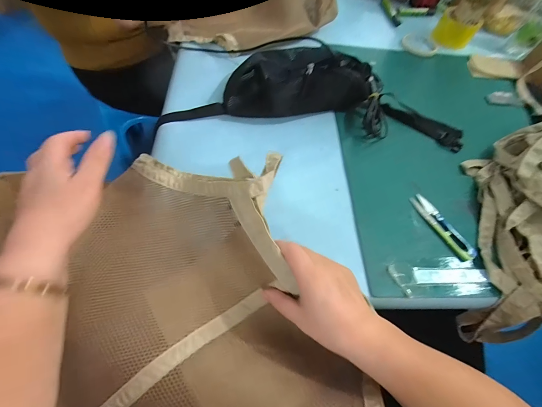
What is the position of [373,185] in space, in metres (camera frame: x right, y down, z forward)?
(0.175, -0.031, 0.448)

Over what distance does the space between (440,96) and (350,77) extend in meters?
0.279

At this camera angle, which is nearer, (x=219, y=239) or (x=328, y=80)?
(x=219, y=239)

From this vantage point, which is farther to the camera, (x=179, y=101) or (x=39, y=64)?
(x=39, y=64)

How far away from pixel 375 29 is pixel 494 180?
521 mm

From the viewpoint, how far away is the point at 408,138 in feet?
1.640

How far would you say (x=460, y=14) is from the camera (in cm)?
62.9

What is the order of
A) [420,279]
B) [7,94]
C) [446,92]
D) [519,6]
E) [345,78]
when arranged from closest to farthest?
[420,279]
[345,78]
[446,92]
[519,6]
[7,94]

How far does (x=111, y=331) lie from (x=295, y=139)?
0.398m

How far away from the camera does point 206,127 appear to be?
486 millimetres

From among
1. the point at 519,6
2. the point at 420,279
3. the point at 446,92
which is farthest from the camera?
the point at 519,6

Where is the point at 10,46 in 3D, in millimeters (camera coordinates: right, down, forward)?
(-1829, -1101, 1843)

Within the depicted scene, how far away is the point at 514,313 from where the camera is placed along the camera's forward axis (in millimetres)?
362

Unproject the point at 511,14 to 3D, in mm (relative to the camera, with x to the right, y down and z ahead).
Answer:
(635, -500, 694)

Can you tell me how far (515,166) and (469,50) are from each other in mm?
482

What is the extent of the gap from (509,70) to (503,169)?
0.362 meters

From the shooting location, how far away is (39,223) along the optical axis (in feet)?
0.679

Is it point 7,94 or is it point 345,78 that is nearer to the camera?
point 345,78

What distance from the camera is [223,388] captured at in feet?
0.868

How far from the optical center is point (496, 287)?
37.3 centimetres

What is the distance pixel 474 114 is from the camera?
55.8 cm

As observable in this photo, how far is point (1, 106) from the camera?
1894 mm

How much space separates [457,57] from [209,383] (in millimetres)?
819
